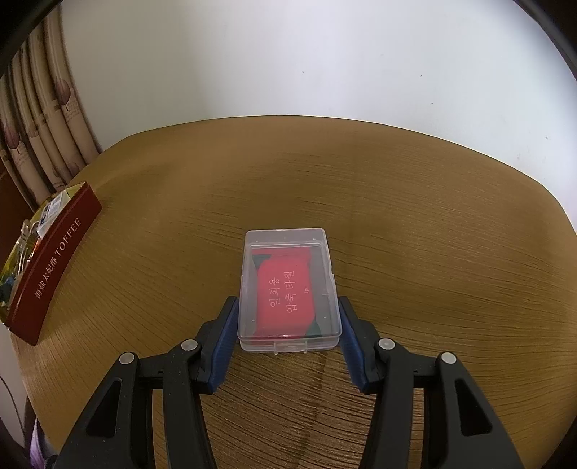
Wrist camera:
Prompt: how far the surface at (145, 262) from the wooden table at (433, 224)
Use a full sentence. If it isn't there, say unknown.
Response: The vector from the surface at (145, 262) to the wooden table at (433, 224) has a length of 0.328 m.

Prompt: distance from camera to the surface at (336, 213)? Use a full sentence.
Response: The distance between the lens and the surface at (336, 213) is 0.234 m.

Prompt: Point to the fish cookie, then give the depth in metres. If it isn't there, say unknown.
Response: unknown

